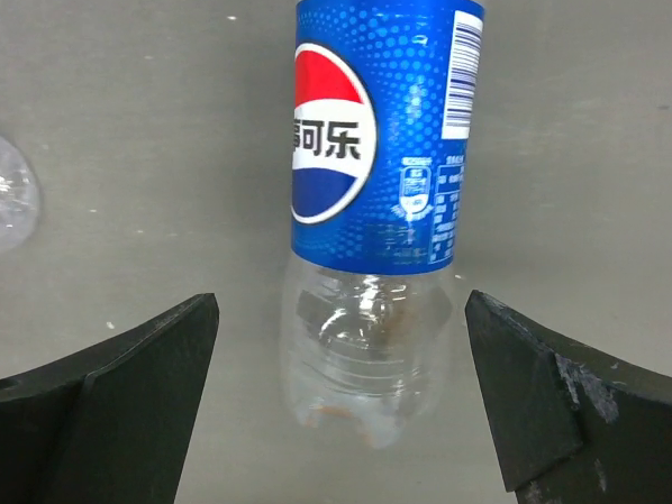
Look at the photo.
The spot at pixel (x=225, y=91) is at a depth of 187 mm.
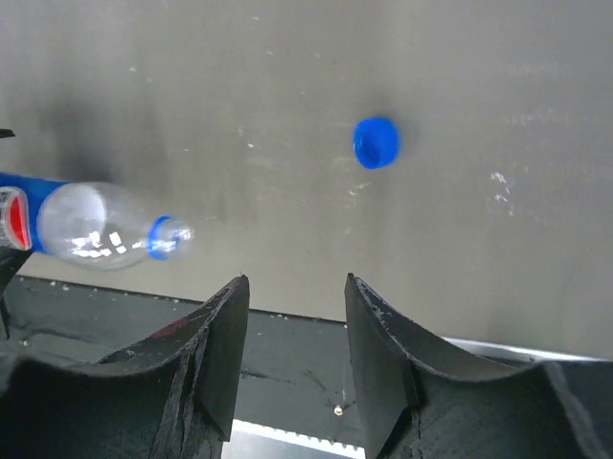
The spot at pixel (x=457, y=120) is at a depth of 228 mm.
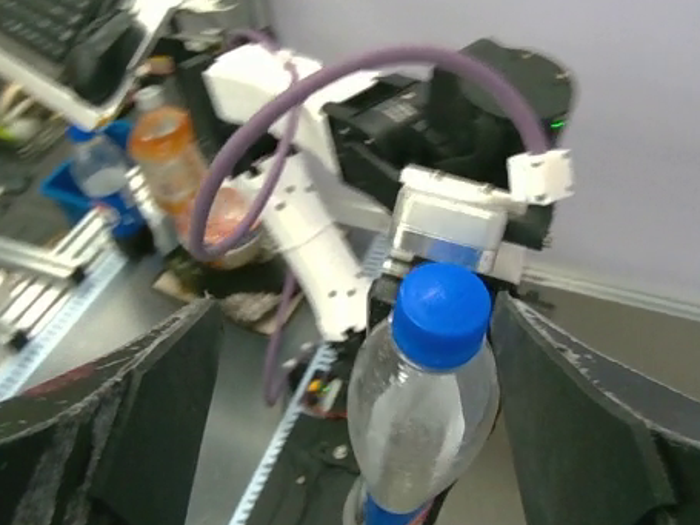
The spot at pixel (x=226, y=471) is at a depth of 689 mm.
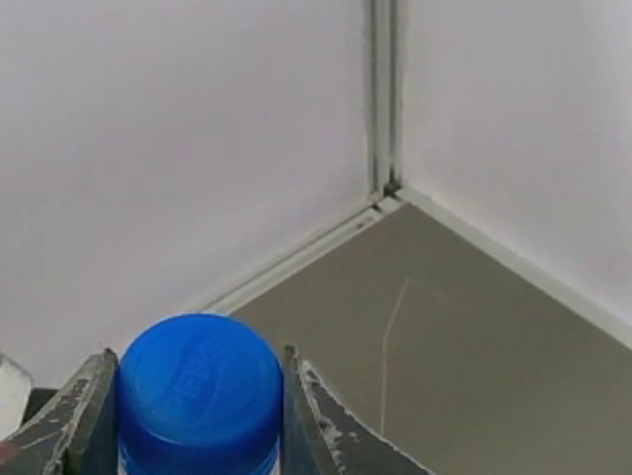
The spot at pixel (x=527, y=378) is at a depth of 774 mm.
